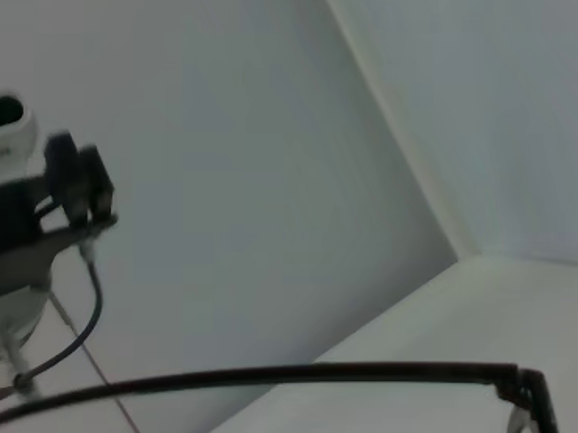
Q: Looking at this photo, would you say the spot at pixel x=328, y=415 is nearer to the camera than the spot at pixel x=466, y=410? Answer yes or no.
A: no
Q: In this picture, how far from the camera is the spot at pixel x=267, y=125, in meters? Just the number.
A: 0.909
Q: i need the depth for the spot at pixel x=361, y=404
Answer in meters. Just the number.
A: 0.790
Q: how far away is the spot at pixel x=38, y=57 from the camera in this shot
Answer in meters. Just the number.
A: 0.824
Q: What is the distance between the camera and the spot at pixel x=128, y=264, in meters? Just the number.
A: 0.871
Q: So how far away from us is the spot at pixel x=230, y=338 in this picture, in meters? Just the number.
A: 0.914
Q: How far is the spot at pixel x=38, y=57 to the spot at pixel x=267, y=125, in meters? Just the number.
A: 0.221
